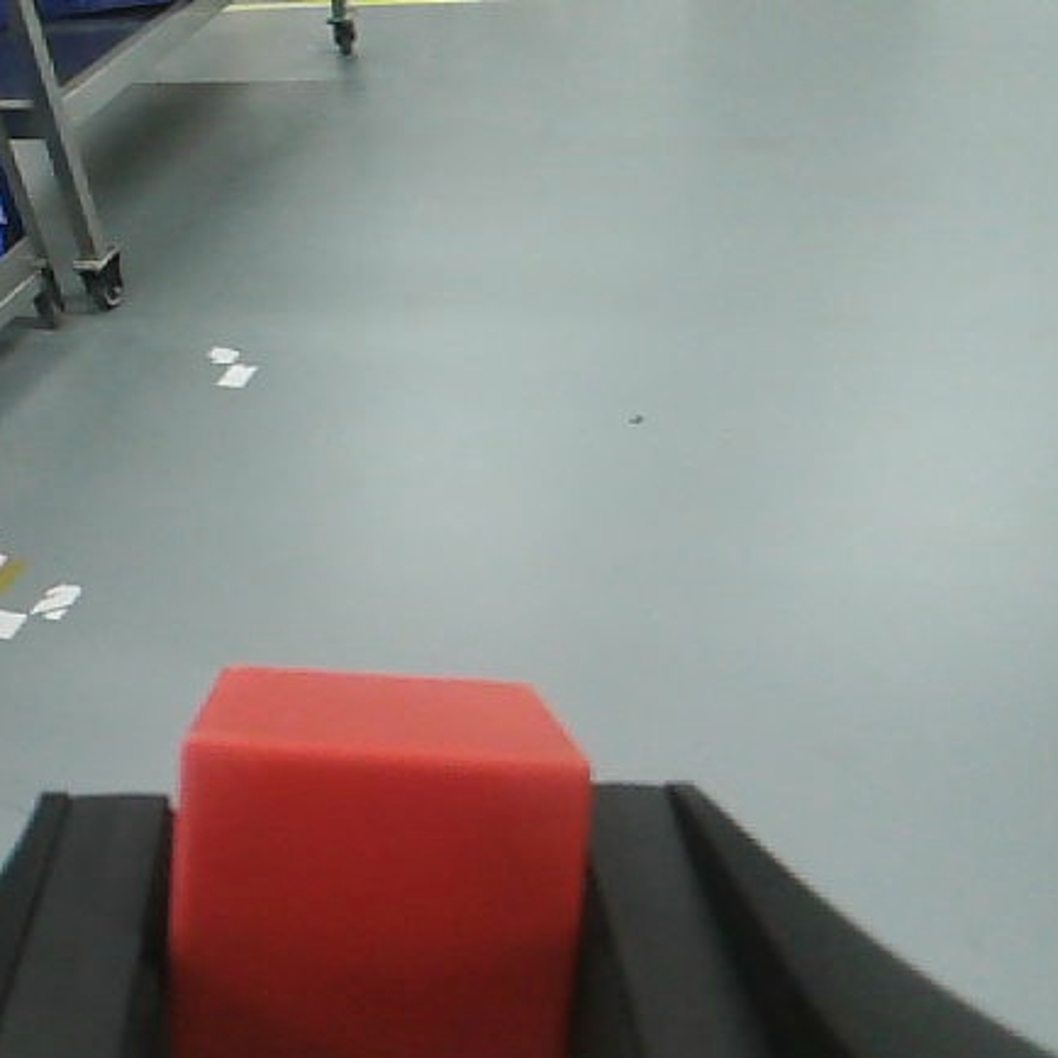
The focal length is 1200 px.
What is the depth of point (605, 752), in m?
1.30
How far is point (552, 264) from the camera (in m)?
2.17
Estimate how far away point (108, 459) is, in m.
1.90
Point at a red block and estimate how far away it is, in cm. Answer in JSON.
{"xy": [379, 866], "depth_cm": 10.2}
